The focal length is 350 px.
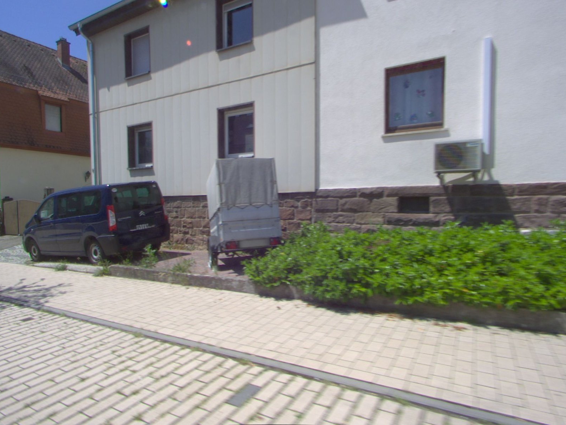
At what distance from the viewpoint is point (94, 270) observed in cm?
768

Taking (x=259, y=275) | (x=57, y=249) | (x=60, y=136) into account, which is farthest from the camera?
(x=60, y=136)

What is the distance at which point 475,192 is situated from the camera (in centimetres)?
658

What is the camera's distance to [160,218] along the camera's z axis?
8.96 m

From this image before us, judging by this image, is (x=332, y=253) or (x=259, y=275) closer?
(x=332, y=253)

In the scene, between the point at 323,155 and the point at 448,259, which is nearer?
the point at 448,259

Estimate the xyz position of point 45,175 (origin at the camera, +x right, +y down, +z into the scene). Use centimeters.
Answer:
(-1229, -183, 1755)

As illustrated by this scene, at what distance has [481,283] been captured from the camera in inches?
161

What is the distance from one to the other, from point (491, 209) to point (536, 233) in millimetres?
831

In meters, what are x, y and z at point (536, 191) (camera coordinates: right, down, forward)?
(4.36, -0.35, 6.17)

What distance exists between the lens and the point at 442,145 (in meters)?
6.47

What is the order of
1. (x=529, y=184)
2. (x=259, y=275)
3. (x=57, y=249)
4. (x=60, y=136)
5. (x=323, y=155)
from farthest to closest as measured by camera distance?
1. (x=60, y=136)
2. (x=57, y=249)
3. (x=323, y=155)
4. (x=529, y=184)
5. (x=259, y=275)

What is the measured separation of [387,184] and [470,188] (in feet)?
4.98

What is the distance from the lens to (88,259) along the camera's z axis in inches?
355

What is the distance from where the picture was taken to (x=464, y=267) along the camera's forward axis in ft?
14.4

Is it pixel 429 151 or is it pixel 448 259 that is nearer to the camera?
pixel 448 259

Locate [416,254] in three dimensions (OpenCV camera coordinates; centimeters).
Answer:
(180, 54, 476)

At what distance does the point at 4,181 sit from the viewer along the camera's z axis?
15.9 m

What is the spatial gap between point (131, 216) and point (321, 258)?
5.19m

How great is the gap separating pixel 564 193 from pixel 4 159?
2055 centimetres

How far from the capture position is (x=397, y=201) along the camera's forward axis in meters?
7.25

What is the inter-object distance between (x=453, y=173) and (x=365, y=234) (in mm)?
1898

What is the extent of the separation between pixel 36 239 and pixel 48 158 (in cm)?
1031
